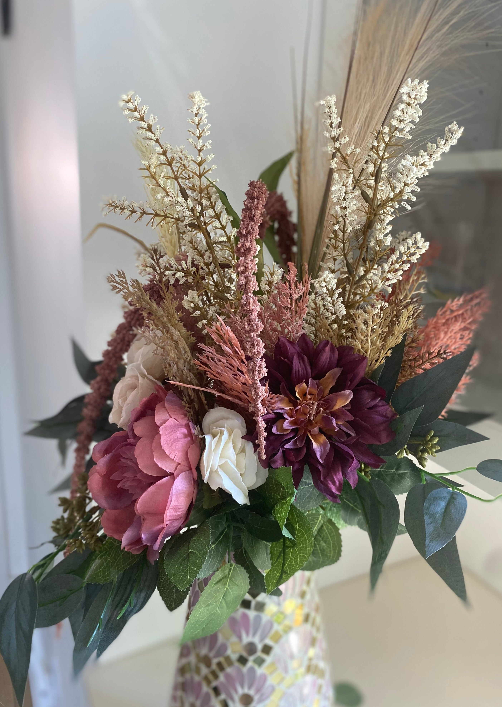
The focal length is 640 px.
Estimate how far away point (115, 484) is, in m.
0.49
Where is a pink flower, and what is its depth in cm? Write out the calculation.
Position in the image: (147, 475)
Edge pixels: (130, 551), (164, 390)
Apparent span = sqrt((164 - 130)^2 + (551 - 390)^2) = 165 px
Actual span: about 12.1 cm
Distance = focal length * actual span / apparent span = 640 * 12.1 / 165 = 46.9 cm
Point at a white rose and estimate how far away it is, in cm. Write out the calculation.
Position in the image: (229, 455)
Edge pixels: (214, 407), (245, 502)
Apparent span = sqrt((245 - 214)^2 + (502 - 407)^2) = 100 px
Actual span: about 7.4 cm
Distance = focal length * actual span / apparent span = 640 * 7.4 / 100 = 47.4 cm
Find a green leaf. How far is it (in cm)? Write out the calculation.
Position in the image: (417, 535)
Edge pixels: (410, 490), (464, 600)
Apparent span = sqrt((464 - 410)^2 + (600 - 490)^2) = 123 px
Actual span: about 9.0 cm
Distance = focal length * actual span / apparent span = 640 * 9.0 / 123 = 46.8 cm
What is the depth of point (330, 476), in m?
0.47
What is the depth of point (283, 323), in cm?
49.4
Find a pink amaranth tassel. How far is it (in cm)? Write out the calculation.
Position in the image: (252, 300)
Edge pixels: (250, 182), (262, 457)
Apparent span = sqrt((262 - 250)^2 + (457 - 182)^2) = 275 px
Actual span: about 19.1 cm
Distance = focal length * actual span / apparent span = 640 * 19.1 / 275 = 44.5 cm
